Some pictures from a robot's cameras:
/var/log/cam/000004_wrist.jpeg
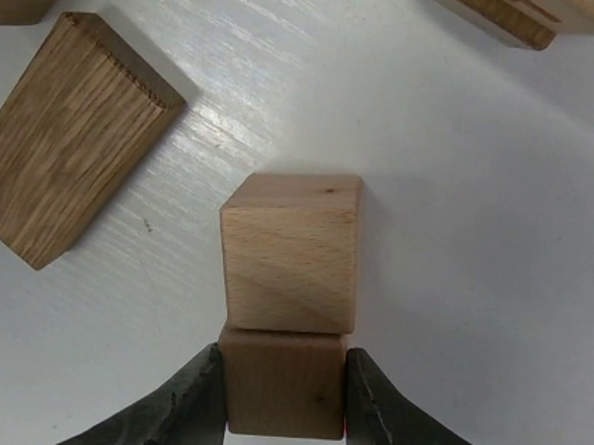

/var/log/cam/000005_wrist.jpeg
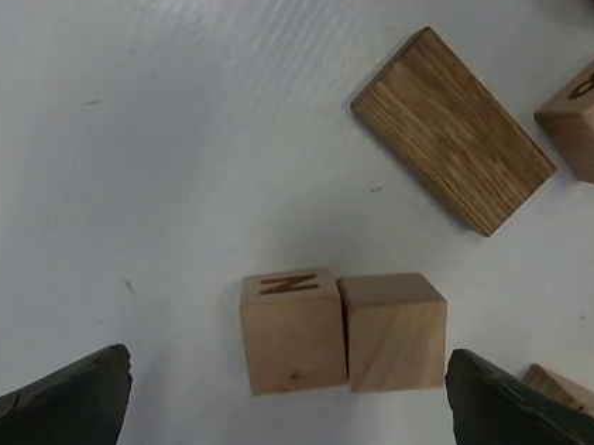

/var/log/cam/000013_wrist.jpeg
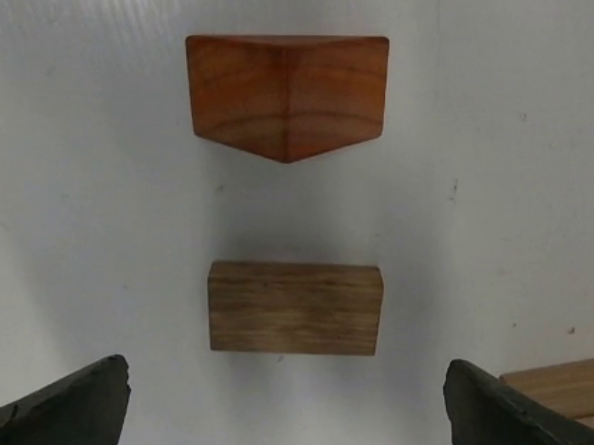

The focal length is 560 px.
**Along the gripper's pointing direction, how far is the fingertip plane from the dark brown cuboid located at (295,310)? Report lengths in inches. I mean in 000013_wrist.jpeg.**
Approx. 1.4 in.

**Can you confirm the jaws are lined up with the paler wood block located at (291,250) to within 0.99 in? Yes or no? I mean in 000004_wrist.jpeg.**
No.

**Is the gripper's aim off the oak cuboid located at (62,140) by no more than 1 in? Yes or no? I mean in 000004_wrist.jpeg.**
No.

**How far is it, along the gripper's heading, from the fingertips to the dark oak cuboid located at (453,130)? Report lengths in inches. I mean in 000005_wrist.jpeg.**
Roughly 2.4 in.

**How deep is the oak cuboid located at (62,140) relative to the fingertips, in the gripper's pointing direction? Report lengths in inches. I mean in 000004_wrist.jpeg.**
1.2 in ahead.

